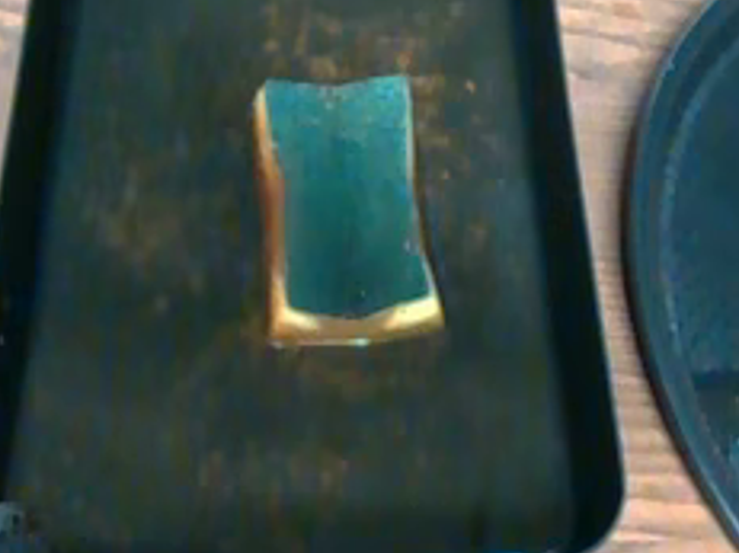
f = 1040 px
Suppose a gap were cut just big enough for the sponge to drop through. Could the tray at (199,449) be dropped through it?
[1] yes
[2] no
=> [2] no
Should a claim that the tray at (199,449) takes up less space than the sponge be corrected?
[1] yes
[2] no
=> [1] yes
